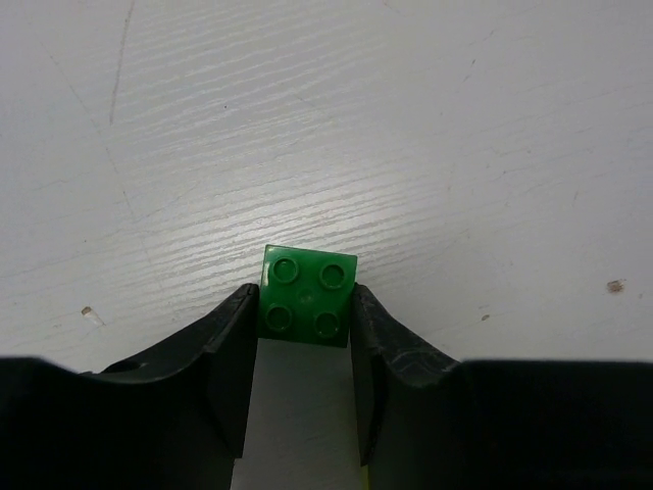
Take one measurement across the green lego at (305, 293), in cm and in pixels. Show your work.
True size ≈ 3.0 cm
Edges: (300, 341), (311, 250)
Size in pixels = √((311 - 300)² + (341 - 250)²) = 92 px
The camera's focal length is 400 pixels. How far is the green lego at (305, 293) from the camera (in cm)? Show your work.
Depth = focal length × true size / size in pixels = 400 × 3.0 / 92 = 13.0 cm
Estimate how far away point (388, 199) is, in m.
0.158
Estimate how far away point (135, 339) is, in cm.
15.0
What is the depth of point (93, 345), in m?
0.149
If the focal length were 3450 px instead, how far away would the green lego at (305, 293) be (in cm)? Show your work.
Depth = focal length × true size / size in pixels = 3450 × 3.0 / 92 = 112.5 cm
